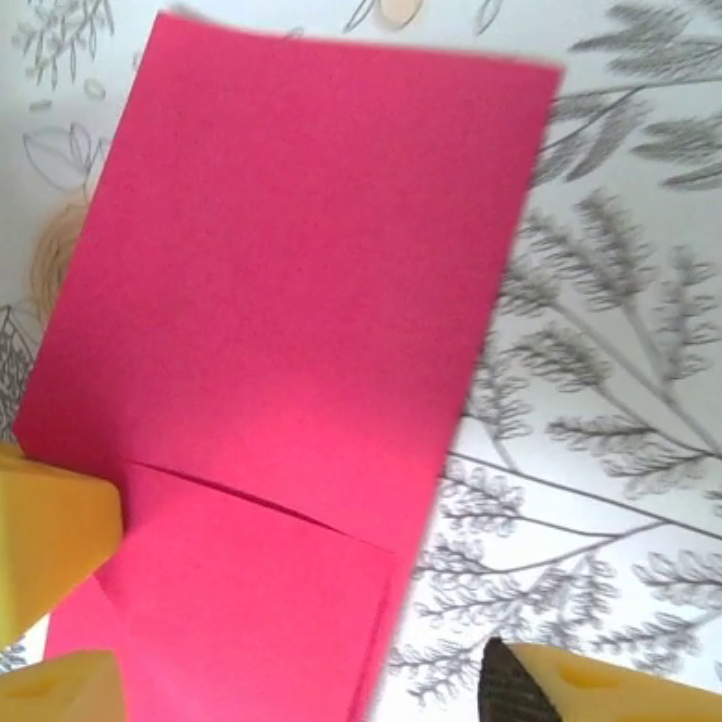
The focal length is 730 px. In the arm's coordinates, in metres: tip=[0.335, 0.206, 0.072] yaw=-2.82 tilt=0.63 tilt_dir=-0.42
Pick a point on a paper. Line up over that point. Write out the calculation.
Paper: at (265, 332)
Spot straight below the gripper: (446, 570)
Error right in the picture ≈ -0.039 m
Error up in the picture ≈ 0.050 m
Picture right, in the arm's axes = (cos(yaw), sin(yaw)) = (cos(-2.82), sin(-2.82)) = (-0.949, -0.316)
Picture up, in the arm's axes = (-sin(yaw), cos(yaw)) = (0.316, -0.949)
Move = error right * picture right + error up * picture up = -0.039 * (-0.949, -0.316) + 0.050 * (0.316, -0.949) = (0.053, -0.035) m
Goal = tip + move = (0.335, 0.206) + (0.053, -0.035) = (0.388, 0.171) m
Distance to move = sqrt(0.053^2 + (-0.035)^2) = 0.064 m
Lined up before moving (within 0.02 m)? 0.064 >= 0.02, so no
